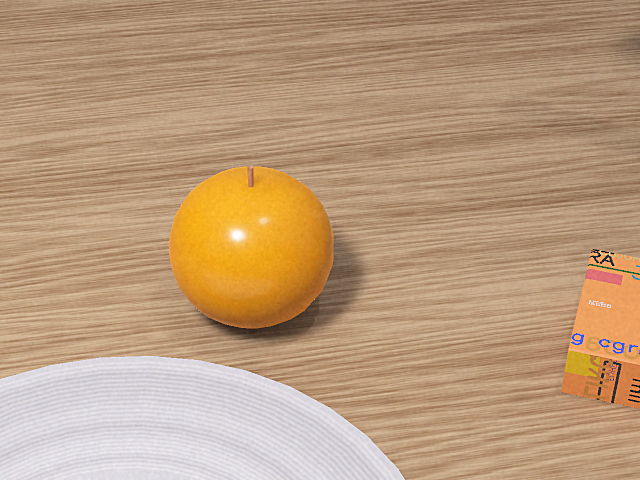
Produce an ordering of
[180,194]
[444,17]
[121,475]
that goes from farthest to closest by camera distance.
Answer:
[444,17] > [180,194] > [121,475]

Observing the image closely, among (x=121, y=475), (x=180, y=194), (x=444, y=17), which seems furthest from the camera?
(x=444, y=17)

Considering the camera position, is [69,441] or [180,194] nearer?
[69,441]

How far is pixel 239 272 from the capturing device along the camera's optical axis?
59.6 centimetres

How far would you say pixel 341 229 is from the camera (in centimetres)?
69.9

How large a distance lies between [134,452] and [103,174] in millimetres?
206

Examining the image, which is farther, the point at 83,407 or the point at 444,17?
the point at 444,17

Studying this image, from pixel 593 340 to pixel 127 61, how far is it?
353mm

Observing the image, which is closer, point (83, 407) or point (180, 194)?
point (83, 407)

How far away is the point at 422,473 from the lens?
1.879 feet

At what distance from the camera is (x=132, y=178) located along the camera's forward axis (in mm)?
730

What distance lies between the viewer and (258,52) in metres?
0.832

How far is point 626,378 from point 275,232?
0.533ft

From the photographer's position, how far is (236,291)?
600 millimetres

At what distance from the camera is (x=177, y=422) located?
0.578 meters

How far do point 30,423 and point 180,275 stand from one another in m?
0.093

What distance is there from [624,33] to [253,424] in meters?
0.409

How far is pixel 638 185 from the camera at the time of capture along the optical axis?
0.733 metres

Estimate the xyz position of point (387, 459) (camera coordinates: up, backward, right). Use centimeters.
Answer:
(-8.7, -55.4, 2.7)

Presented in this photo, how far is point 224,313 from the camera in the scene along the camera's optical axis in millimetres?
612

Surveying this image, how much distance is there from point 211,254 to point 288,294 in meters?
0.038

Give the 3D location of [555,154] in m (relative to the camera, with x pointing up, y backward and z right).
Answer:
(0.046, -0.754, 0.127)

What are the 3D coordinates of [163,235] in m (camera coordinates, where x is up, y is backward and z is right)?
(0.002, -0.693, -0.078)
